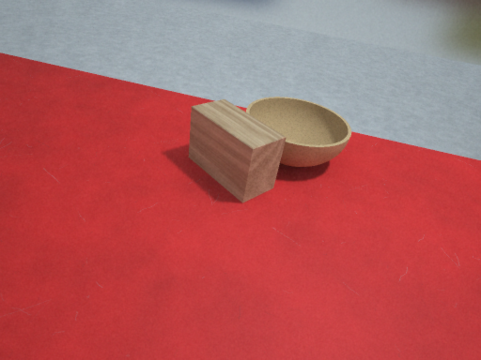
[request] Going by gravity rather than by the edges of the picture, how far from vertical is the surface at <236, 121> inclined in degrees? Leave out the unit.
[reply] 90
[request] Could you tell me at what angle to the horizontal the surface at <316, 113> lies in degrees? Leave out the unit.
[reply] 80
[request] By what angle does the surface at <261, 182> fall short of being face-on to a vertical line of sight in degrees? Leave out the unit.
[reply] 90
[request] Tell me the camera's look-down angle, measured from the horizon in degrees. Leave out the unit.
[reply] 36
